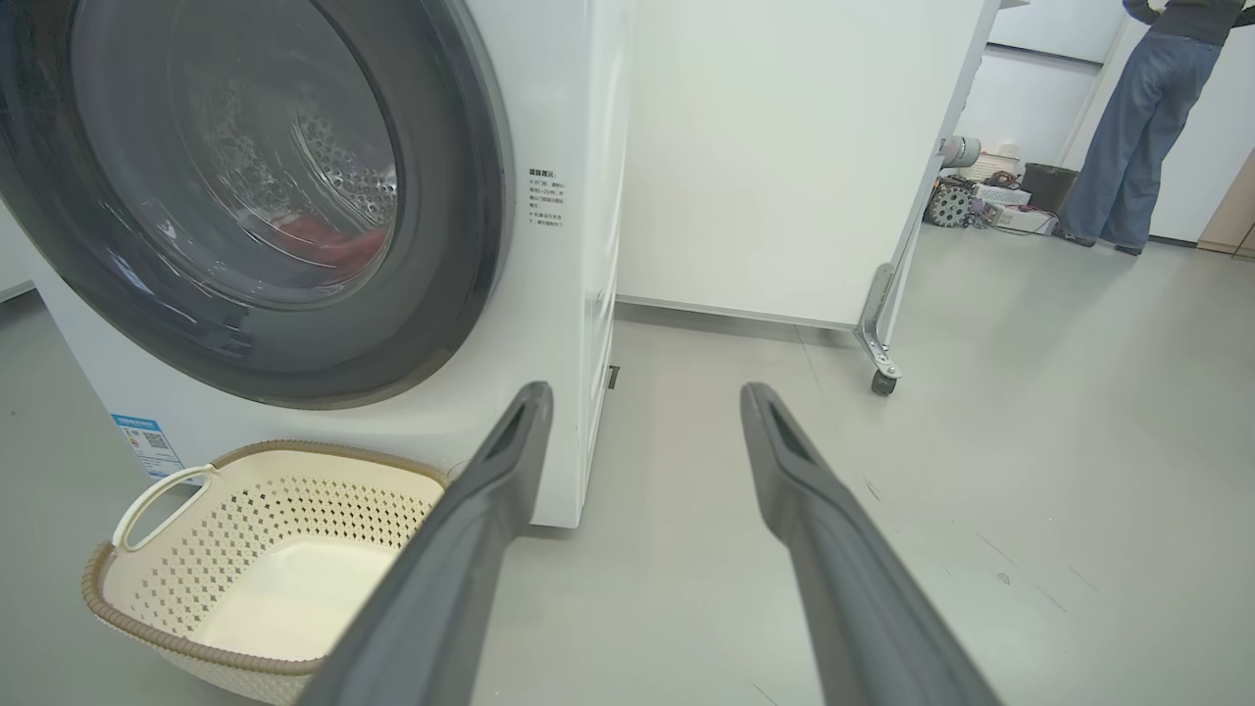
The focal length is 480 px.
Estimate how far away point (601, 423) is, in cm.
81.1
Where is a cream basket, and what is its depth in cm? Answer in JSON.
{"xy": [237, 589], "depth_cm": 50.3}
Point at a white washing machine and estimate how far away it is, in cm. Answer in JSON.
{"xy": [311, 175], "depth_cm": 47.5}
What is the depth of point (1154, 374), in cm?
113.6
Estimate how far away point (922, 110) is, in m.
0.818
